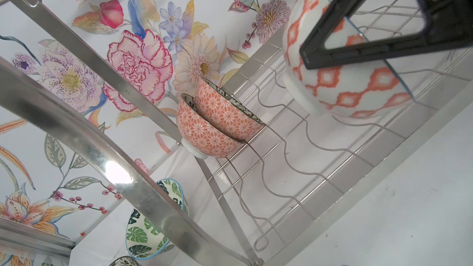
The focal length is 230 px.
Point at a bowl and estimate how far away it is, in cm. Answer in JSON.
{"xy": [219, 107], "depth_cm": 29.2}
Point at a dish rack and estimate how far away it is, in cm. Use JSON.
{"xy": [312, 162], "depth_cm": 30.9}
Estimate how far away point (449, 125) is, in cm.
24.1
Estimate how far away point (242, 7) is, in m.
0.472
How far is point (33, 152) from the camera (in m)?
0.465
